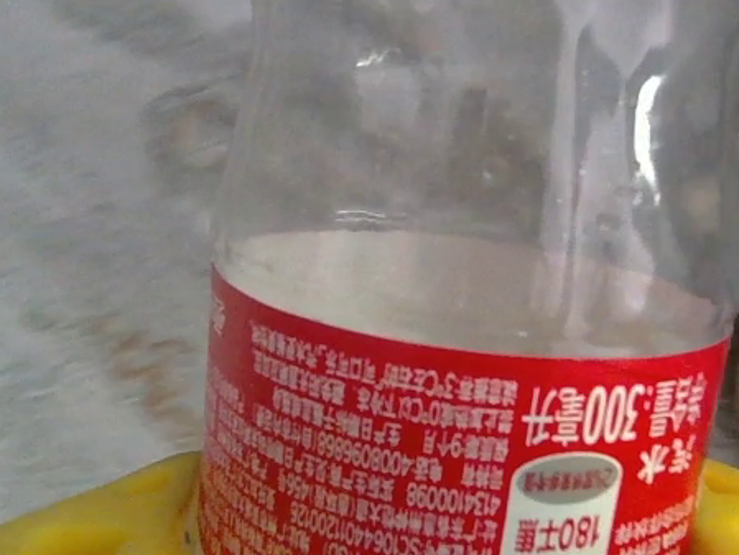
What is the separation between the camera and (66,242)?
165 mm

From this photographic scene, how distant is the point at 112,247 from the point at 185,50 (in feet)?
0.180

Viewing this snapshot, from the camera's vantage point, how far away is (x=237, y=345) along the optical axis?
0.063m

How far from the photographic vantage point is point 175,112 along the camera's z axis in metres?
0.172

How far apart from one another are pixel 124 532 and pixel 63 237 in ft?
0.363

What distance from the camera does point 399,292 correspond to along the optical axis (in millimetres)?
58

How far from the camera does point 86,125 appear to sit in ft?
0.542

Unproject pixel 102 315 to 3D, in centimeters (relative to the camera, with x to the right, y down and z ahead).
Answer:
(-6.7, 0.9, 16.9)

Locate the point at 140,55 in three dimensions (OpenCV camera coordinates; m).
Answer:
(-0.059, -0.057, 0.168)

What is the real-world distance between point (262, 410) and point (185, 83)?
0.134 meters

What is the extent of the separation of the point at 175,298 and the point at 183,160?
0.036 metres

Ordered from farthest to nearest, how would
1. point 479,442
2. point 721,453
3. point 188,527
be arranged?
point 721,453 > point 188,527 > point 479,442

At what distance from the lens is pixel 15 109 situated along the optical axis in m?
0.160

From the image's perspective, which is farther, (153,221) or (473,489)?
(153,221)

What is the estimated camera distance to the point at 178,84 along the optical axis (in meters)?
0.171

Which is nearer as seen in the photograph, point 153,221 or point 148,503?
point 148,503

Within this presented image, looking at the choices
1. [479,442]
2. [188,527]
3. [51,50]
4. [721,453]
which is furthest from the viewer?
[721,453]

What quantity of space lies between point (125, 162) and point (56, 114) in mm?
19

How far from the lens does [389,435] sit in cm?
5.5

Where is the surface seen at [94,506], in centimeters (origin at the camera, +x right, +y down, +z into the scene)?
(-3.2, 2.7, 7.9)

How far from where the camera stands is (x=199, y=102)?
0.174 meters

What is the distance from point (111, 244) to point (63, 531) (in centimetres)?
10.5
